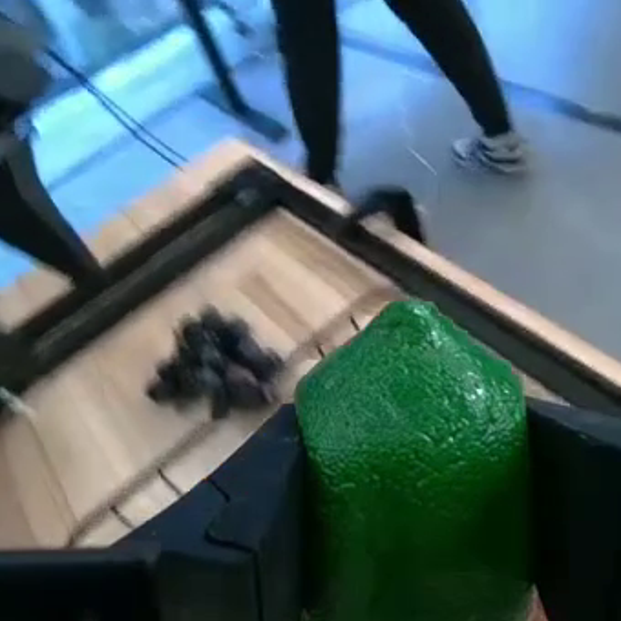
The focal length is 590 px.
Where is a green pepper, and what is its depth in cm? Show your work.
Position in the image: (413, 459)
Edge pixels: (307, 478), (528, 473)
Span in pixels = √((528 − 307)² + (478 − 473)²) = 221 px
Physical span ≈ 3.3 cm
Distance = focal length × physical span ÷ span in pixels = 590 × 3.3 ÷ 221 = 8.8 cm
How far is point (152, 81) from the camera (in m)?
3.074
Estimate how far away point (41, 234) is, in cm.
31.2
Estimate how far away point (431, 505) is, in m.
0.083
